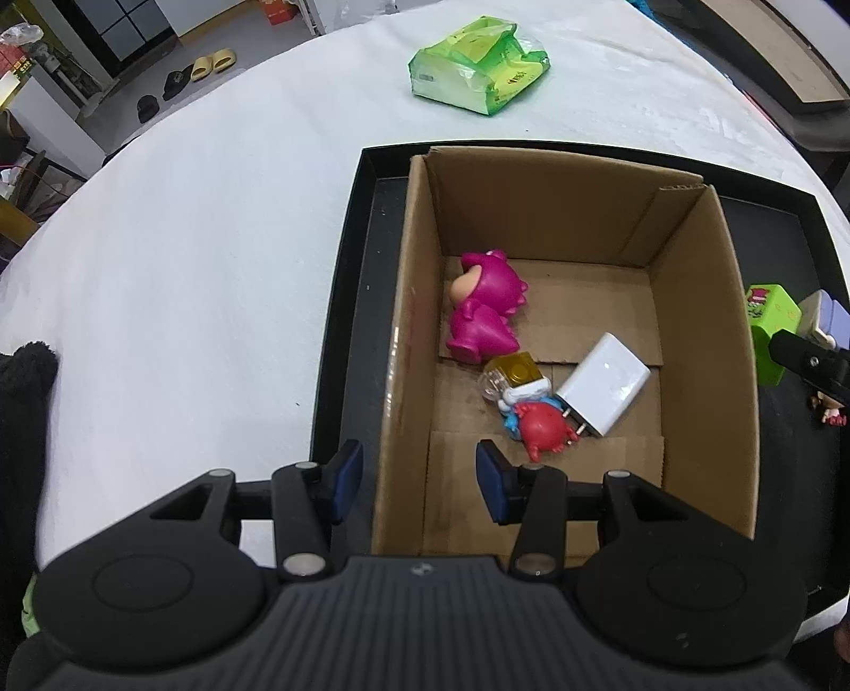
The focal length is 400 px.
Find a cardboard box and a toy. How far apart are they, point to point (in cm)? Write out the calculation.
Cardboard box: at (621, 248), depth ≈ 20.7 cm
Toy: at (488, 281), depth ≈ 19.9 cm
Gap across the image ≈ 8.8 cm
Depth gap = 20.7 - 19.9 = 0.8 cm
Straight-line distance = √(gap across the image² + depth gap²) = √(8.8² + 0.8²) = 8.8 cm
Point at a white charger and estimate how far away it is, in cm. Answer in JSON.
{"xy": [609, 377], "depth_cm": 18.8}
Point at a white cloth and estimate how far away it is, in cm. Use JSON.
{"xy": [178, 284], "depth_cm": 30.2}
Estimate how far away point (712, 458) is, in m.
0.14
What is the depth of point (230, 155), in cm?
34.7
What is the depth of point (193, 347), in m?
0.28
